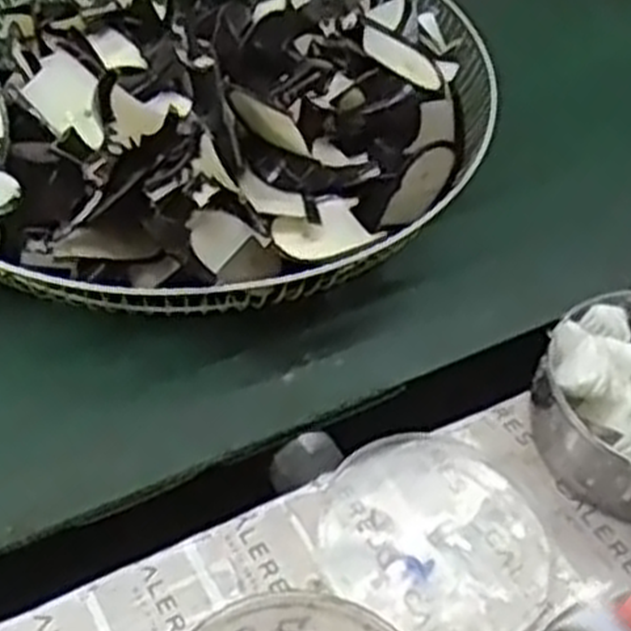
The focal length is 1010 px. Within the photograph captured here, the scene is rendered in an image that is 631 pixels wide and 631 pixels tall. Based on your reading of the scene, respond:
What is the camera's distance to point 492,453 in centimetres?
56.2

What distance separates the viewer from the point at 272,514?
20.78 inches

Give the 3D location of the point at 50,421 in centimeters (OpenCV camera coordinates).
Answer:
(-15.4, 6.2, 57.9)

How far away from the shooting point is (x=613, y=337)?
55.6cm

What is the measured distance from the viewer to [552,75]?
1.007 meters

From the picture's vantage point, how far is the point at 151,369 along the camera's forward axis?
2.012 ft

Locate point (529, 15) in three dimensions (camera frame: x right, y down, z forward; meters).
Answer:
(0.214, -0.301, 1.019)

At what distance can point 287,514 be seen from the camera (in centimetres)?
52.8

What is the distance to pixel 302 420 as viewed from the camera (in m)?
0.584

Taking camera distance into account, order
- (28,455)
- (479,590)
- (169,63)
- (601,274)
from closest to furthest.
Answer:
(479,590) < (28,455) < (169,63) < (601,274)

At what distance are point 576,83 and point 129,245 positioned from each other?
0.582 metres

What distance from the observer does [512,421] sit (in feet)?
1.907

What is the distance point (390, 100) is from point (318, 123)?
0.055 meters

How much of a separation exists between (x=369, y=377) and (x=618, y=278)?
21.8cm

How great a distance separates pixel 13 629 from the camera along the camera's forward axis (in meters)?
0.474

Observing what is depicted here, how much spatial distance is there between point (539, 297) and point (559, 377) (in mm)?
160

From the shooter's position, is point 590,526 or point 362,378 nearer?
point 590,526

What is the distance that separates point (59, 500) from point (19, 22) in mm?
402

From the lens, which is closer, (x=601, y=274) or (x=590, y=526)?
(x=590, y=526)

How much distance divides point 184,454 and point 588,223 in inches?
14.32

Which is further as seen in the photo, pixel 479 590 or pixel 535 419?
pixel 535 419

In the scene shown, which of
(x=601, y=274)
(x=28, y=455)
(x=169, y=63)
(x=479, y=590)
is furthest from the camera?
(x=601, y=274)

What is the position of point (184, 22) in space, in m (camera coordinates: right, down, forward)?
(-0.089, -0.198, 0.674)
